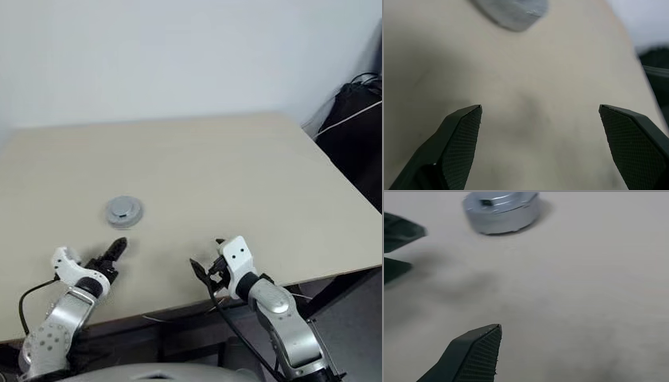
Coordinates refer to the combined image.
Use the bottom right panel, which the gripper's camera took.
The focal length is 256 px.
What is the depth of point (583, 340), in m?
0.17
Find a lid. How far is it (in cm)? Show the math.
Location: (501, 205)
Edges: (464, 212), (539, 200)
Size in pixels = √((539 − 464)² + (212 − 200)²) = 76 px
Real size ≈ 8.5 cm
Distance from the camera = focal length × real size ÷ size in pixels = 256 × 8.5 ÷ 76 = 28.6 cm
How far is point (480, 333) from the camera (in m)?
0.09
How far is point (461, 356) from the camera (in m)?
0.07
